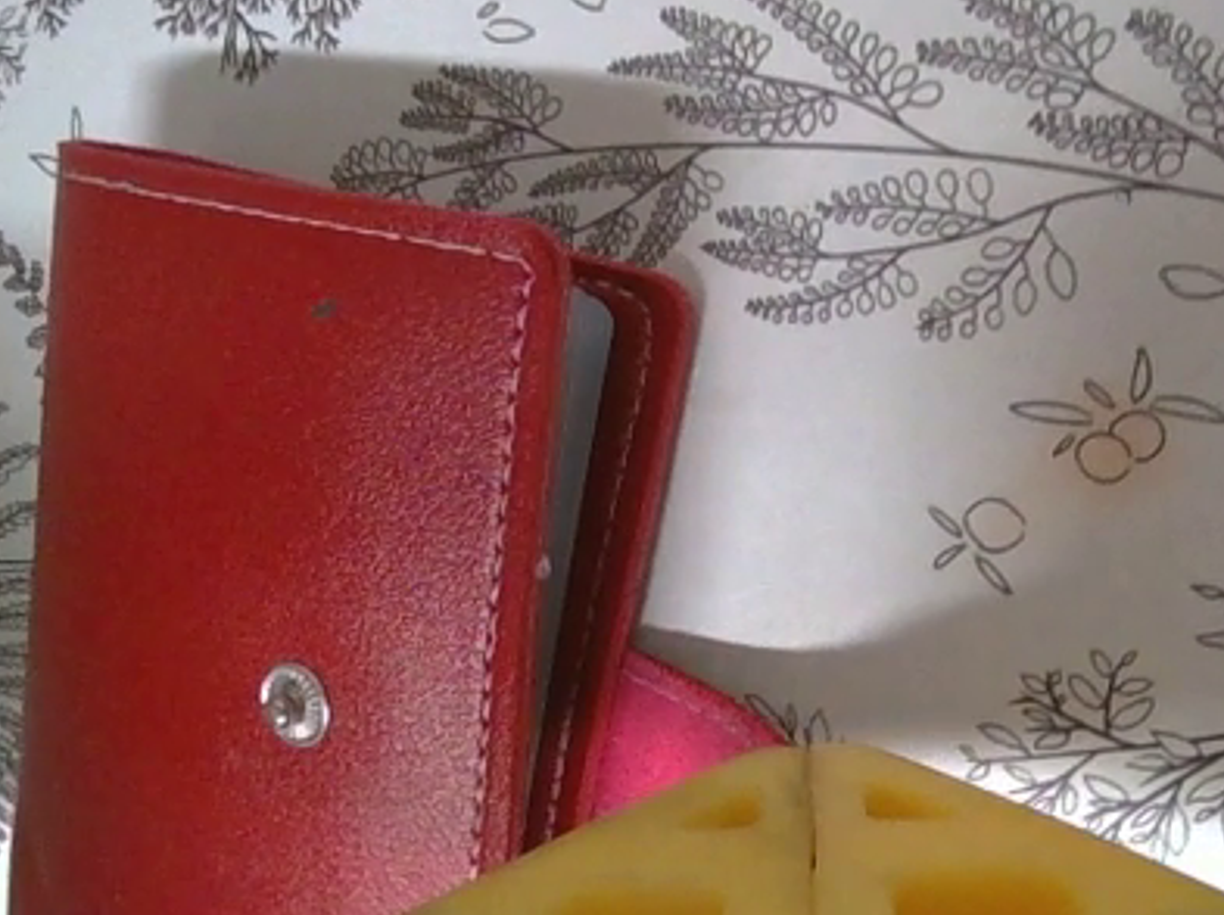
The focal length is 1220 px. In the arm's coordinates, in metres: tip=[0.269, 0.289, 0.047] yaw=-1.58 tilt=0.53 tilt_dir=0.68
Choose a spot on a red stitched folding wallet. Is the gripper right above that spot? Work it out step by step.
Red stitched folding wallet: pixel (359, 434)
Going straight down, the gripper lands at: (920, 676)
Gap right in the picture ≈ -0.047 m
Gap up in the picture ≈ 0.027 m
Picture right, in the arm's axes = (cos(yaw), sin(yaw)) = (cos(-1.58), sin(-1.58)) = (-0.009, -1.000)
Picture up, in the arm's axes = (-sin(yaw), cos(yaw)) = (1.000, -0.009)
Move = gap right * picture right + gap up * picture up = -0.047 * (-0.009, -1.000) + 0.027 * (1.000, -0.009) = (0.027, 0.047) m
Goal = tip + move = (0.269, 0.289) + (0.027, 0.047) = (0.296, 0.336) m
Distance to move = sqrt(0.027^2 + 0.047^2) = 0.054 m
Lined up (within 0.02 m)? 0.054 >= 0.02, so no
